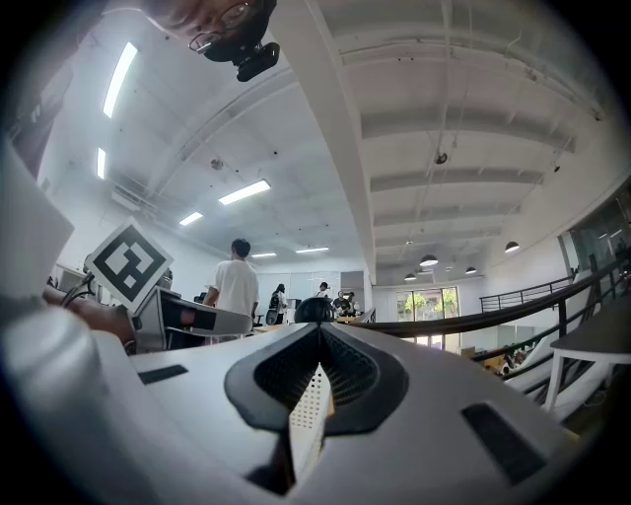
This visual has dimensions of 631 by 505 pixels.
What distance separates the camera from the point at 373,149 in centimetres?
245.4

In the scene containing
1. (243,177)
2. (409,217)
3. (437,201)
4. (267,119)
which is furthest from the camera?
(409,217)

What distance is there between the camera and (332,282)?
18.851 ft

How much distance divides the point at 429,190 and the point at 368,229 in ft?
8.985

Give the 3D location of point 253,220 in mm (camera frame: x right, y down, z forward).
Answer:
(-2272, -1072, 4962)

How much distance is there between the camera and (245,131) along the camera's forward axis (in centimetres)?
204.6

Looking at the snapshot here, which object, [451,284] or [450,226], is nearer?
[450,226]

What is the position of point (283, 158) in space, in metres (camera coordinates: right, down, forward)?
(-0.701, -1.869, 2.684)

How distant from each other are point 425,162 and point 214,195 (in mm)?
5409

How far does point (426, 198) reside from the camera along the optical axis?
3501 millimetres

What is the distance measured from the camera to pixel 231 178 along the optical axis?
3085 millimetres

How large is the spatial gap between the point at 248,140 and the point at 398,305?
753.4 centimetres

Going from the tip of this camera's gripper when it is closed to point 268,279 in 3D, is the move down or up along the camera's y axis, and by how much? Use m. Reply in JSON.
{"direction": "down", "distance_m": 1.255}

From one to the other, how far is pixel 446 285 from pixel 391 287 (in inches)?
102.64

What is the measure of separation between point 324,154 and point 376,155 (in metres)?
1.036

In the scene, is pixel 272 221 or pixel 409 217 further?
pixel 272 221

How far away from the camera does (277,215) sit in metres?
4.679

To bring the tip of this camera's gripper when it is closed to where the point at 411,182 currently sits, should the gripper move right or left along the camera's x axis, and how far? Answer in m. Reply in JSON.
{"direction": "right", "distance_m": 2.228}

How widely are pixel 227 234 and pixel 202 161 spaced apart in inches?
152.47

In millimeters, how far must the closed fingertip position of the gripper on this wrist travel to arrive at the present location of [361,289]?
5737

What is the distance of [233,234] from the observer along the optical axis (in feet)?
19.295

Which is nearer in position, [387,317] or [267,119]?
[267,119]

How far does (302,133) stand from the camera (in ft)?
7.185

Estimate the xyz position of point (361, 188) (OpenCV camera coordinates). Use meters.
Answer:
(0.422, -0.606, 1.363)

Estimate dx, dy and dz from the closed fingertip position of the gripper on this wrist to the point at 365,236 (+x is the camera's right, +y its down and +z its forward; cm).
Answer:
(77.3, -28.9, 224.3)

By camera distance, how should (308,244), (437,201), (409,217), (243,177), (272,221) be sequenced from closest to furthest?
(243,177), (437,201), (409,217), (272,221), (308,244)

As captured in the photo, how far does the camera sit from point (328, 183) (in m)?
3.374
